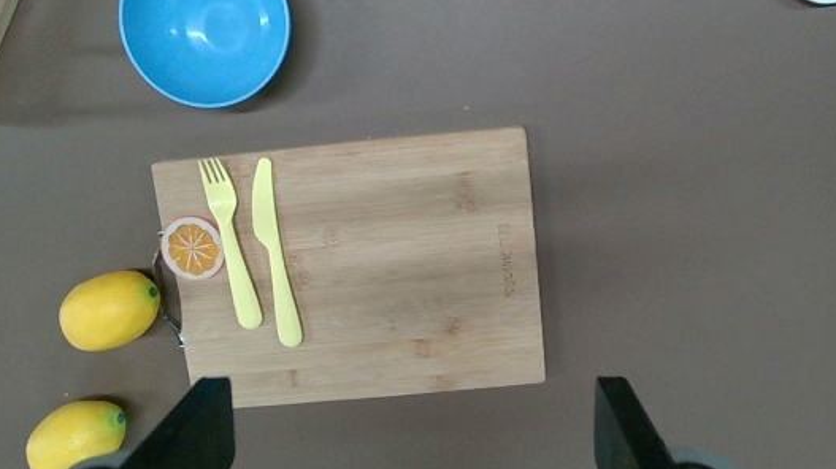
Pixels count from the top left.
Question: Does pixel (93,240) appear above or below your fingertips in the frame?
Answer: Pixel (93,240) appears above the fingertips in the frame.

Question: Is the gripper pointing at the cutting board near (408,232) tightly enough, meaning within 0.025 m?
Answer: no

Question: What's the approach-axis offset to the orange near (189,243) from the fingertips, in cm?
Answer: About 37.7 cm, forward only.

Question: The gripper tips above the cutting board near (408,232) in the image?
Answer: No.

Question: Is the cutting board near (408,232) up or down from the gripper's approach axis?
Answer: The gripper should go down.

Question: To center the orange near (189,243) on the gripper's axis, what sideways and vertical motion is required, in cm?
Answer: The gripper should go 22.5 cm to the left and 4.6 cm down.

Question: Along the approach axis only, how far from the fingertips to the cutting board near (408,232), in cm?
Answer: Roughly 37.8 cm ahead of the tips.

